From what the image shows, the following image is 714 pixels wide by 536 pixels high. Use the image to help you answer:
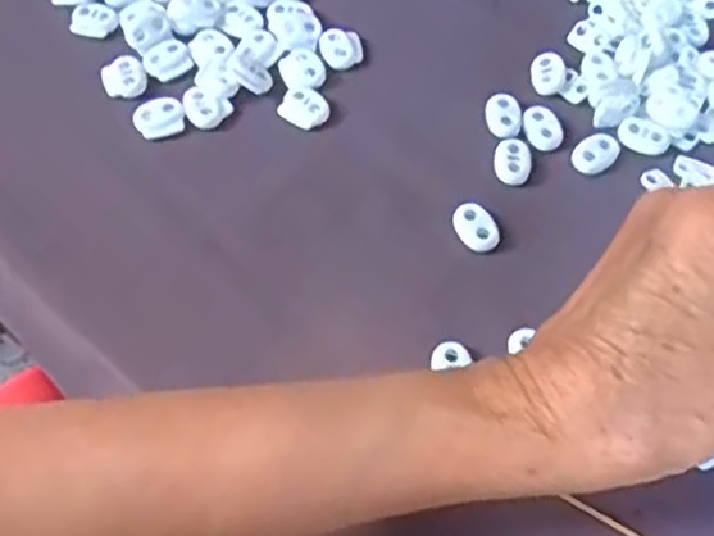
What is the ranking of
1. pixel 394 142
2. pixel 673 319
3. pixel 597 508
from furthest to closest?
pixel 394 142 → pixel 597 508 → pixel 673 319

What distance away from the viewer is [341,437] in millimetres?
238

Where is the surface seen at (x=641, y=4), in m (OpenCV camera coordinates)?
(0.136, -0.126, 0.405)

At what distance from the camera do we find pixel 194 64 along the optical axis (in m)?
0.393

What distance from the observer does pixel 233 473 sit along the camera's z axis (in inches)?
9.27

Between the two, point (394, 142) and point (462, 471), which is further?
point (394, 142)

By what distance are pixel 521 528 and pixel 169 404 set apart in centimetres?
13.0

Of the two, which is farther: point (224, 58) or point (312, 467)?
point (224, 58)

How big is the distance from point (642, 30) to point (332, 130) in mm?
155

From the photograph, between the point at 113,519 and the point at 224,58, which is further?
the point at 224,58

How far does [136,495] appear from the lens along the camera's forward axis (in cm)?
23.2

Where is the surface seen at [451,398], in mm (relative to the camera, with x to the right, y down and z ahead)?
(26, 36, 236)

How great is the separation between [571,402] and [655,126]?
0.627 ft

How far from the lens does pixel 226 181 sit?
36.4cm

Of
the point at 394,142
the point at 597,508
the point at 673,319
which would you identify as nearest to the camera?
the point at 673,319

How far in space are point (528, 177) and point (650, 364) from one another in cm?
15.5

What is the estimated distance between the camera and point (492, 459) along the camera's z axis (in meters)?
0.228

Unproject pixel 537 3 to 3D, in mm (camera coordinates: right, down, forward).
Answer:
(89, -130, 416)

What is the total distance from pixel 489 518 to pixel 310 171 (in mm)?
161

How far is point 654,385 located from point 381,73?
22.4 cm

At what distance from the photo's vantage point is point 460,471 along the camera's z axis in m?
0.230

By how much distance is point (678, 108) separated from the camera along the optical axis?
0.372 meters

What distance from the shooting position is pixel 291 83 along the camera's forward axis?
1.265 feet
